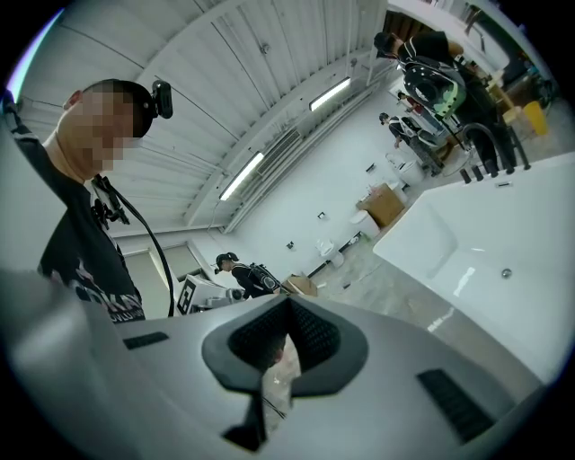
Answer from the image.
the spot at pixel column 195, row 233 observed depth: 2670 mm
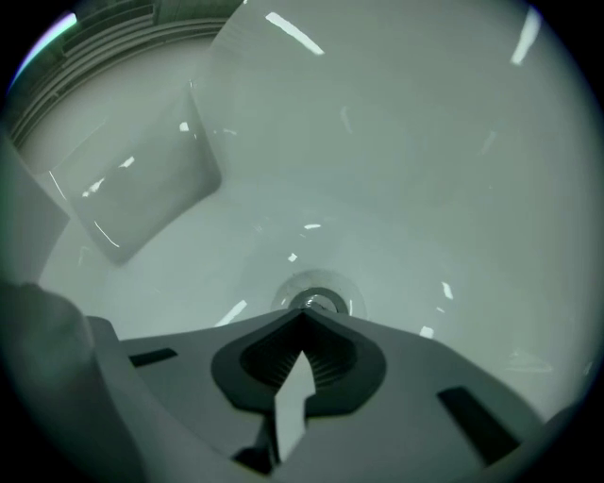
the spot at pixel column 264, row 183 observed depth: 372 mm
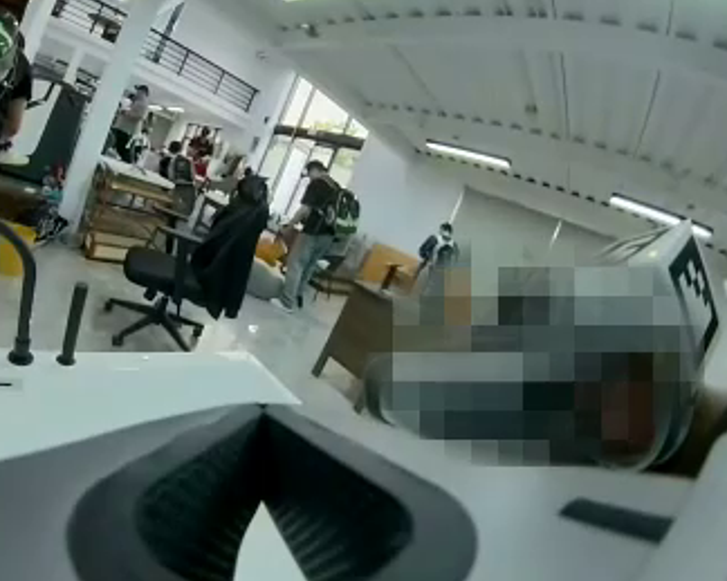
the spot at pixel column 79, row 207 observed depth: 2150 mm
